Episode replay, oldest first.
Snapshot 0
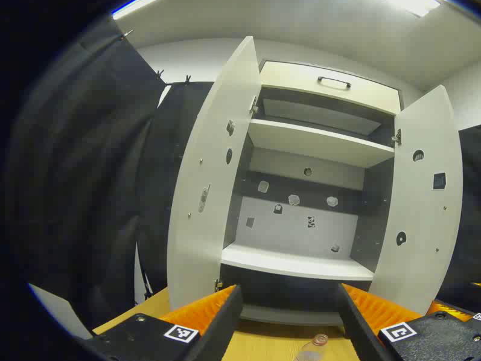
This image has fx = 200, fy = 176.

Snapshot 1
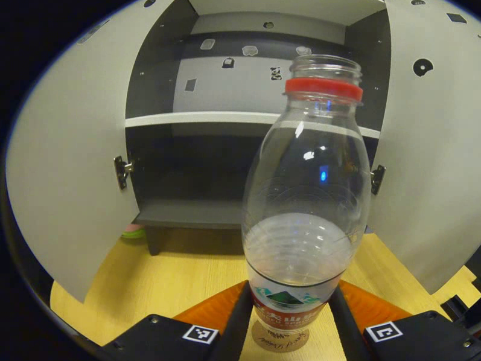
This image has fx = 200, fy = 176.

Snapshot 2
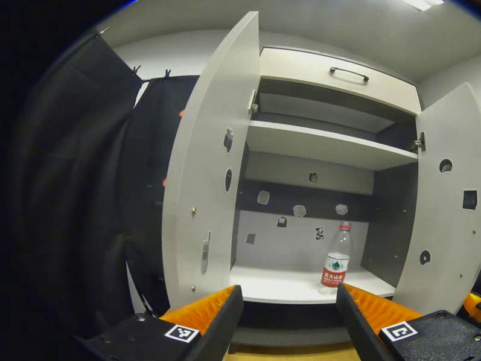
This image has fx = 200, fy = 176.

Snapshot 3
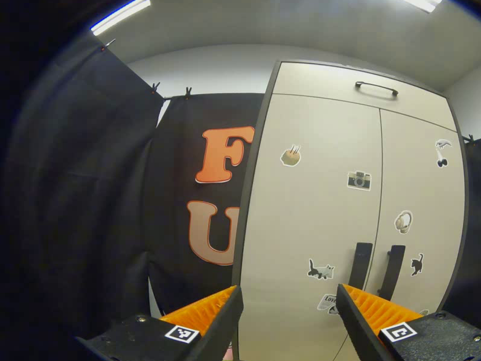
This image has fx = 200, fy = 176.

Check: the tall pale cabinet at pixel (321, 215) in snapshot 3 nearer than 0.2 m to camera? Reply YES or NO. NO
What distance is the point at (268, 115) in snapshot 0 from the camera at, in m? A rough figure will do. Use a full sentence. From where the picture was taken, the point at (268, 115) in snapshot 0 is about 0.81 m away.
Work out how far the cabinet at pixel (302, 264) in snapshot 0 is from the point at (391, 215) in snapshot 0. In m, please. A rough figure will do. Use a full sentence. Taking depth into account, the cabinet at pixel (302, 264) in snapshot 0 and the point at (391, 215) in snapshot 0 are 0.32 m apart.
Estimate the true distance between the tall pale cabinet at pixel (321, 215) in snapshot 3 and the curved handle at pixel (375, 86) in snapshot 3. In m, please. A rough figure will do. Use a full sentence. Between the tall pale cabinet at pixel (321, 215) in snapshot 3 and the curved handle at pixel (375, 86) in snapshot 3, the distance is 0.45 m.
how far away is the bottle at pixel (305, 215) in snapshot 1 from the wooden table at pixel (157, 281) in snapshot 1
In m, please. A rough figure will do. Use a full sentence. Measured point to point, the wooden table at pixel (157, 281) in snapshot 1 and the bottle at pixel (305, 215) in snapshot 1 are 0.37 m apart.
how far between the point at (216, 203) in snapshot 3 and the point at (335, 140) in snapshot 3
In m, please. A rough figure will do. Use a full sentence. The point at (216, 203) in snapshot 3 and the point at (335, 140) in snapshot 3 sit about 0.66 m from each other.
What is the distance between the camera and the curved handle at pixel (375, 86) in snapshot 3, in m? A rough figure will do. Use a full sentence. Along the camera's viewing axis, the curved handle at pixel (375, 86) in snapshot 3 is 0.39 m out.
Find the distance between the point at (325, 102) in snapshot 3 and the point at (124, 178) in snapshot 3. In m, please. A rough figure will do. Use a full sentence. distance from the point at (325, 102) in snapshot 3 to the point at (124, 178) in snapshot 3 is roughly 0.86 m
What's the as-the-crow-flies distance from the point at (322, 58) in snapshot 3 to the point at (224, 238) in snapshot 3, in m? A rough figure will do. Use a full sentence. The point at (322, 58) in snapshot 3 and the point at (224, 238) in snapshot 3 are 1.56 m apart.
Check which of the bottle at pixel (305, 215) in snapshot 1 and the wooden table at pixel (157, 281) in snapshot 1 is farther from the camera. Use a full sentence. Between the wooden table at pixel (157, 281) in snapshot 1 and the bottle at pixel (305, 215) in snapshot 1, the one that lies farther from the camera is the wooden table.
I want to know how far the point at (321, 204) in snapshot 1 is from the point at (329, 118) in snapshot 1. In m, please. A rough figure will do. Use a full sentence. The actual distance between the point at (321, 204) in snapshot 1 and the point at (329, 118) in snapshot 1 is close to 0.04 m.
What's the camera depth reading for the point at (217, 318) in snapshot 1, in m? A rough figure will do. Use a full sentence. The z-distance from the camera to the point at (217, 318) in snapshot 1 is 0.08 m.
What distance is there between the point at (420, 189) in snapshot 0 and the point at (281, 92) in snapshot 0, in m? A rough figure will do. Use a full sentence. Measured in 3D, the distance from the point at (420, 189) in snapshot 0 to the point at (281, 92) in snapshot 0 is 0.54 m.
